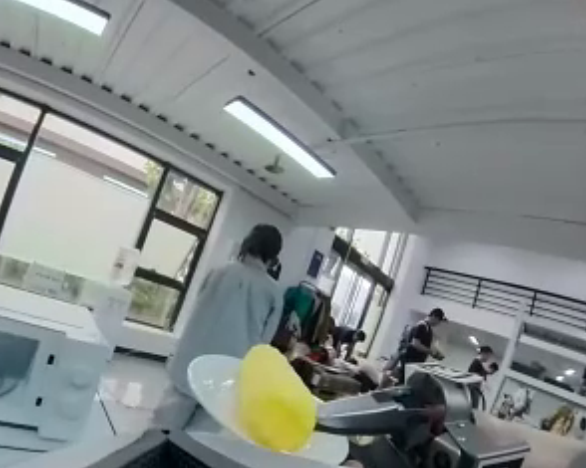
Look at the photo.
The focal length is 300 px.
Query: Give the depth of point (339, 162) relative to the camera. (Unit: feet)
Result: It's roughly 11.0 ft from the lens.
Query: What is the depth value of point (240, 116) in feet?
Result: 7.5 ft.
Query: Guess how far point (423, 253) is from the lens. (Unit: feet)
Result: I'd estimate 22.0 ft.
